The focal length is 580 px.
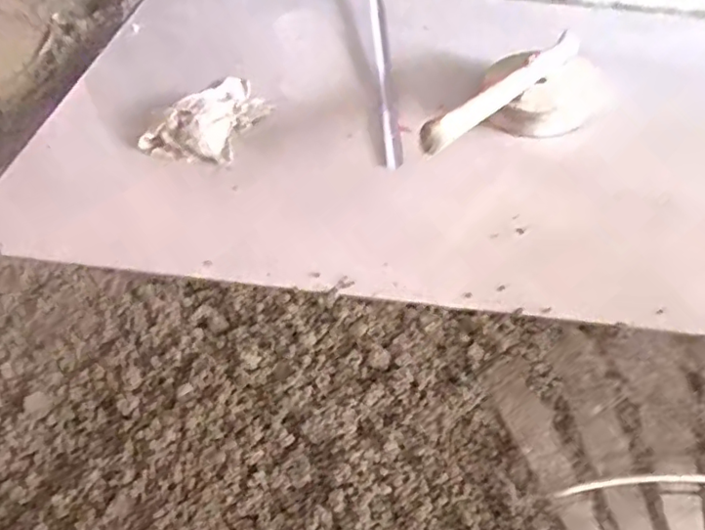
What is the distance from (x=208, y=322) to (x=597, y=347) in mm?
443

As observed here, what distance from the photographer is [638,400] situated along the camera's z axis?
565 millimetres

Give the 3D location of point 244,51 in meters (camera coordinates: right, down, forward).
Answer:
(-0.229, -0.444, 1.270)

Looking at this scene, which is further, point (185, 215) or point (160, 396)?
point (185, 215)

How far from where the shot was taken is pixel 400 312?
2.225ft

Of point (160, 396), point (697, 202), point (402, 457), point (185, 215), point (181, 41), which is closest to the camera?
point (402, 457)

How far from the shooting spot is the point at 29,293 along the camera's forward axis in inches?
28.76

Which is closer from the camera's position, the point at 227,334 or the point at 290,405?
the point at 290,405

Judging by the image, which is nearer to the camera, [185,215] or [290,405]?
[290,405]

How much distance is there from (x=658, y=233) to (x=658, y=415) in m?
0.25

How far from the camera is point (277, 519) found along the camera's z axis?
1.696 ft

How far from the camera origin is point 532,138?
32.74 inches

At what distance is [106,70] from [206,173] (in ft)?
1.24

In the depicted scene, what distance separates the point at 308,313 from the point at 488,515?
30.0 cm

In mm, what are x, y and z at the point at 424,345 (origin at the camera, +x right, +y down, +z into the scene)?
(79, 91, 640)

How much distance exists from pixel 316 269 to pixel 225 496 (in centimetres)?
30.1

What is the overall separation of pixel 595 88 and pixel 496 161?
0.639 ft

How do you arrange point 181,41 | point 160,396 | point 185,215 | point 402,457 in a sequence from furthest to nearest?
point 181,41 > point 185,215 > point 160,396 > point 402,457

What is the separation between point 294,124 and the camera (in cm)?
94.5

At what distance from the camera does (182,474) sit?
54.8 cm

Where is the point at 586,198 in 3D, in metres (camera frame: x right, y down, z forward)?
(0.297, -0.082, 0.764)

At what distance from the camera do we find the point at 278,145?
89.8cm

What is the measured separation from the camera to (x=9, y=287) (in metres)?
0.73
